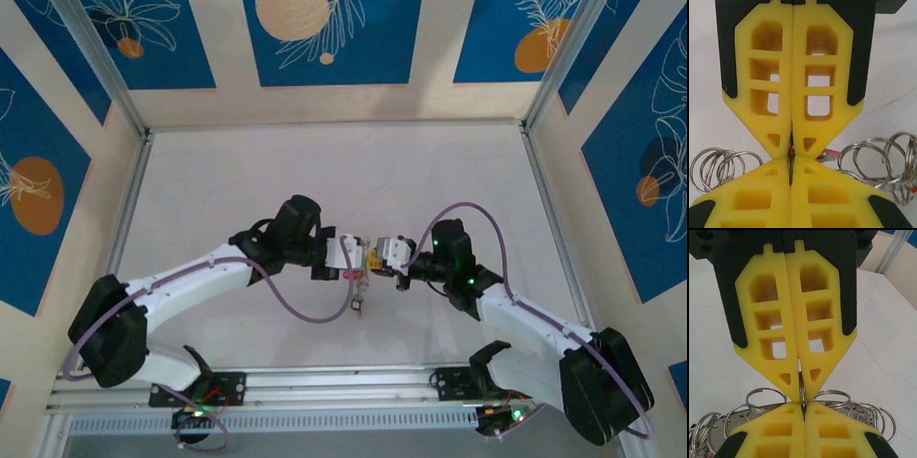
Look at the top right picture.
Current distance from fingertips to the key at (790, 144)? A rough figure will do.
The gap is 0.01m.
